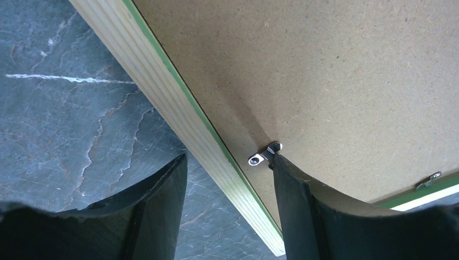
1. The metal clip at pixel (263,155), left or right of the fingertips, and how much? Report lengths in cm. Number only. Count left as positive.
-2.2
2. can u tell if the hardboard at pixel (322,76) is left or right of gripper
right
